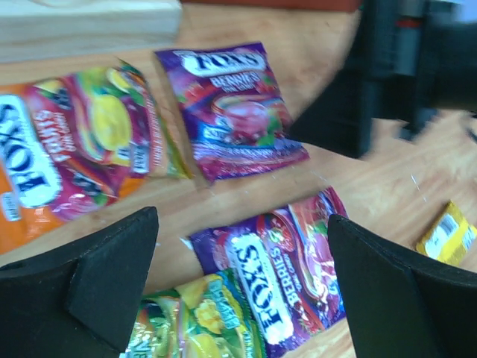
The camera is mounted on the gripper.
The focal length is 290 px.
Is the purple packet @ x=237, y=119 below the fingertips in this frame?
no
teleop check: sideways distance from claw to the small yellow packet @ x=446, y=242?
261 millimeters to the right
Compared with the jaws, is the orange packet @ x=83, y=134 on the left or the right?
left
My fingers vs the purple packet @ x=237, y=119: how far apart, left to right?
9 millimeters to the left
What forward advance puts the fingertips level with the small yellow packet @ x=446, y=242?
102 millimeters
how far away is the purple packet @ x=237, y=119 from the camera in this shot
296 millimeters
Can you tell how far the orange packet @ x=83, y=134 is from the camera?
235 millimeters
